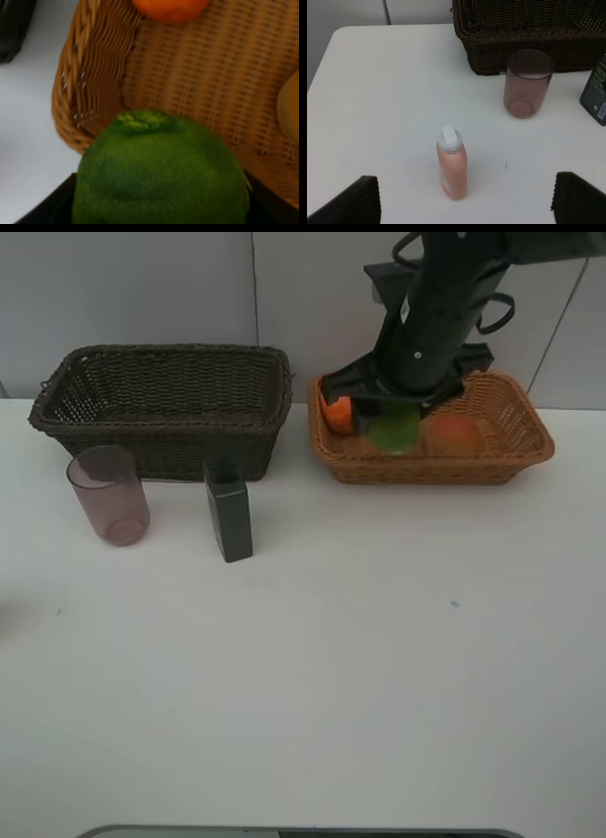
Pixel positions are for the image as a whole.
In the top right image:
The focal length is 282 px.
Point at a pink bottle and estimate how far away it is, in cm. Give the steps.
Position in the image: (452, 168)
Edge pixels: (439, 164), (467, 160)
Size in the image = √((467 − 439)² + (164 − 160)²) = 28 px
Actual size ≈ 3.4 cm
Distance from the camera = focal length × actual size ÷ size in the image = 282 × 3.4 ÷ 28 = 34.2 cm
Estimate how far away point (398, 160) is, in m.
0.425
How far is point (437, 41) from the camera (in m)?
0.613
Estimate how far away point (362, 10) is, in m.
0.652
